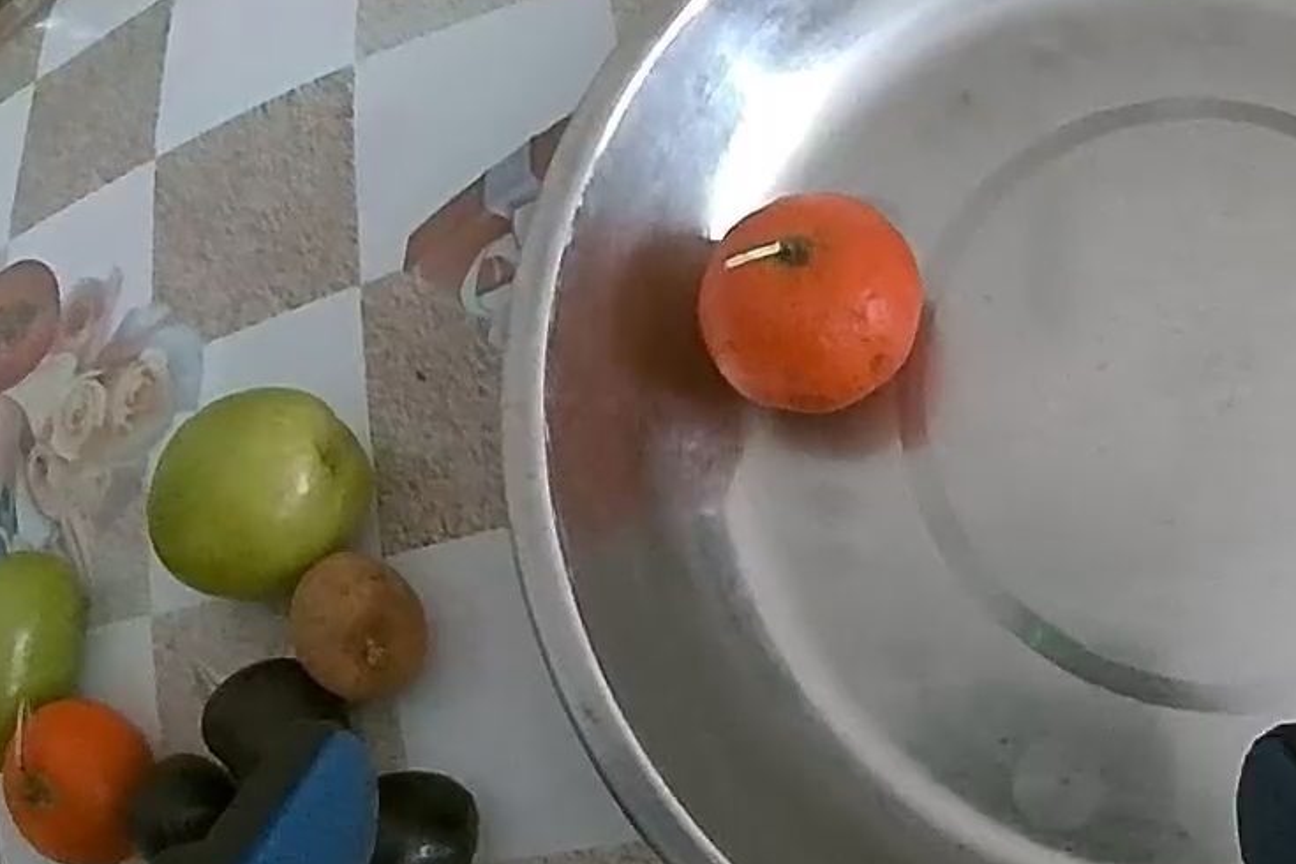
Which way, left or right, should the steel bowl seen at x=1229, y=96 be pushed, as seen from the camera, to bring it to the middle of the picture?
left
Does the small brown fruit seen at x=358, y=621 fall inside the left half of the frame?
yes
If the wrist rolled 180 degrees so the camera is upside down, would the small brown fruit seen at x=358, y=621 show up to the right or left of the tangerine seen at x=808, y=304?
right
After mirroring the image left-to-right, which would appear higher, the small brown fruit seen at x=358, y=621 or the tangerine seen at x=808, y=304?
the tangerine
